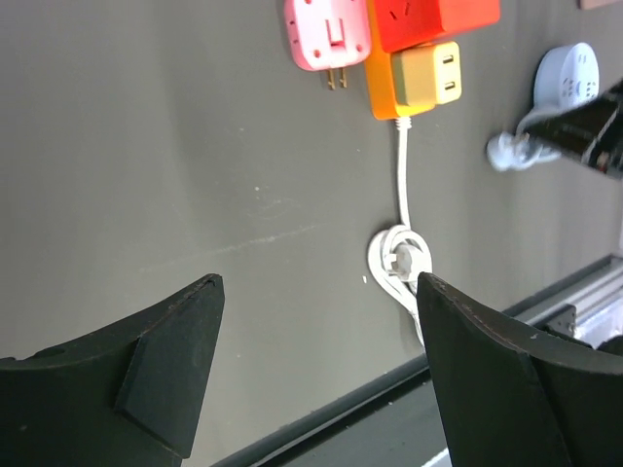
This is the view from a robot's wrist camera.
width of the yellow adapter seen at (426, 72) (cm)? Reply in plain English.
Answer: About 4.7 centimeters, judging by the image.
what's the real distance the brass prong seen at (329, 72) to the yellow adapter seen at (426, 72)
Measure in cm. Reply in plain English.
Answer: approx 7.7 centimeters
